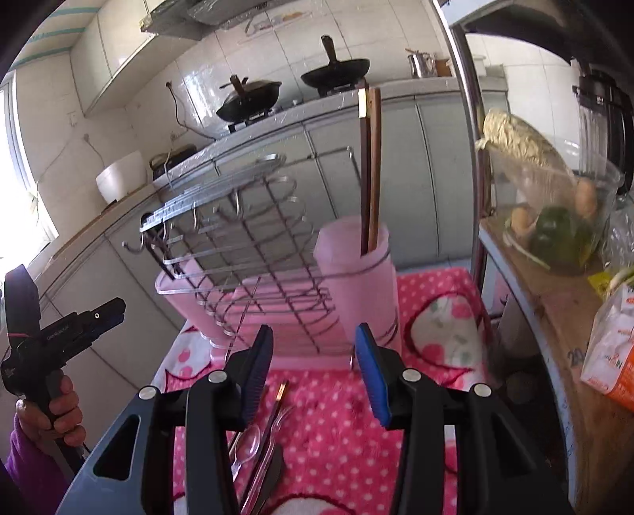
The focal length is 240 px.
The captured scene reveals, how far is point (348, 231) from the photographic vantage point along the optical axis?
197 millimetres

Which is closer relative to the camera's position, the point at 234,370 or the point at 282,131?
the point at 234,370

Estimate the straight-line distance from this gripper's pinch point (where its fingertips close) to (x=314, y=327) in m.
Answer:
0.172

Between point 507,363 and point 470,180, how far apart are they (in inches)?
26.04

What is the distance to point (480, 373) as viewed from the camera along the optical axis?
0.199 metres

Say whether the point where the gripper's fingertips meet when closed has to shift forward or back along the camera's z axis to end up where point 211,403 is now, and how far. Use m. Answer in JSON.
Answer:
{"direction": "back", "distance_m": 0.068}

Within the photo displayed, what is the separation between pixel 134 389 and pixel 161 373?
0.607 m

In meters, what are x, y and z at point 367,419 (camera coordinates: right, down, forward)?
(0.055, 0.158, 0.218)

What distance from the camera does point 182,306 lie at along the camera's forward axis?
0.262m

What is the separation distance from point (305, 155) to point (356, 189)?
8.65 inches

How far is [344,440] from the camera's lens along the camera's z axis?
206 mm

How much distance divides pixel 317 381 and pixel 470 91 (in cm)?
47.8

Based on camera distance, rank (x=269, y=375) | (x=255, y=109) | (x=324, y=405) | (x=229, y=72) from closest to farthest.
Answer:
(x=324, y=405) → (x=269, y=375) → (x=255, y=109) → (x=229, y=72)

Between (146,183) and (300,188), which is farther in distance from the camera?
(146,183)

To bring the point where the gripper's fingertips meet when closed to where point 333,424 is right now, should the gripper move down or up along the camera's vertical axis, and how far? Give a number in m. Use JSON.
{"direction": "down", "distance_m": 0.131}

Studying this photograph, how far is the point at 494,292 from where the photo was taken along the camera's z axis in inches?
25.60

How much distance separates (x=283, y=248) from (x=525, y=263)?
925 millimetres

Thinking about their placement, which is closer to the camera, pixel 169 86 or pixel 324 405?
pixel 324 405

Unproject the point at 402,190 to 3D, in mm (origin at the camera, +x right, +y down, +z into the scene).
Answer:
(319, -291, 823)

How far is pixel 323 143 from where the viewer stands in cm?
76.0

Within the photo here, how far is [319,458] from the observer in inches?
7.72

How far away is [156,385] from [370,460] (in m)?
0.370

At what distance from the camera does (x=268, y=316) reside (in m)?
0.332

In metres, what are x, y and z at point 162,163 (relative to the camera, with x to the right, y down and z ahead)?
(-0.816, -0.570, 1.024)

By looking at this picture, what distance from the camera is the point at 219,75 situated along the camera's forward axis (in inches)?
40.01

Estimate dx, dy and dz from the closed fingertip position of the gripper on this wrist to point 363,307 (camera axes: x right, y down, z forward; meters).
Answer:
(0.039, -0.005, 0.071)

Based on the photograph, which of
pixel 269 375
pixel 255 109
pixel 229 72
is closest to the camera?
pixel 269 375
